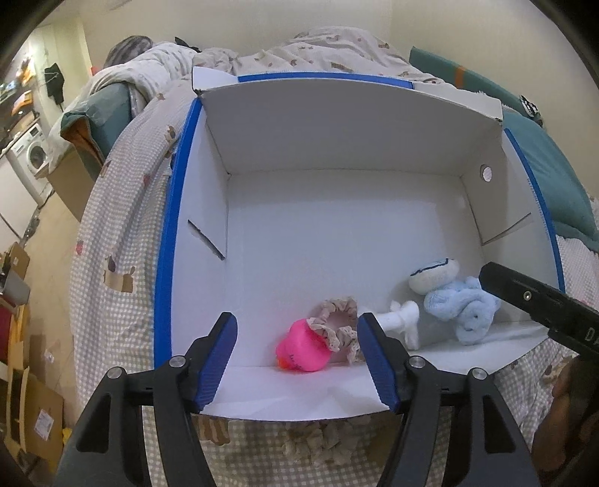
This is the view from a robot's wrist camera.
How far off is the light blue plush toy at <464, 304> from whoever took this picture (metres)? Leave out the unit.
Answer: 0.158
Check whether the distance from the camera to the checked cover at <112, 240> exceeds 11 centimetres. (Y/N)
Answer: Y.
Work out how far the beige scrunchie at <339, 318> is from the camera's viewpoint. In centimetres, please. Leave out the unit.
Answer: 19.6
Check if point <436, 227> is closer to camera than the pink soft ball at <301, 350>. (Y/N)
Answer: N.
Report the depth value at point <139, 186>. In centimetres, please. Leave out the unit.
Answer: 28.3
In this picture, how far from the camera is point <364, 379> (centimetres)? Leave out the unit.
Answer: 13.1
